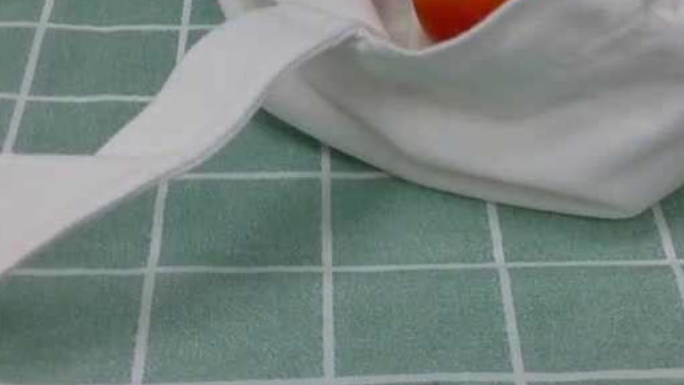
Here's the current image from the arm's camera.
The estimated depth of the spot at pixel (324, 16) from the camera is 11.6 inches.
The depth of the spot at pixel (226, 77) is 11.0 inches.
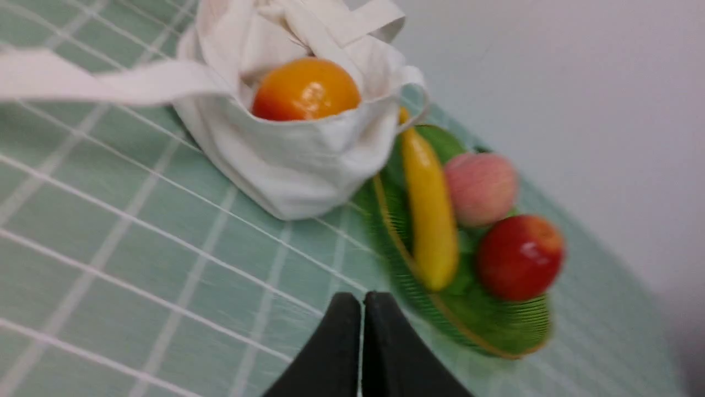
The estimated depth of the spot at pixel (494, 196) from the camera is 18.4 inches.
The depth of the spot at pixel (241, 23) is 14.9 inches.
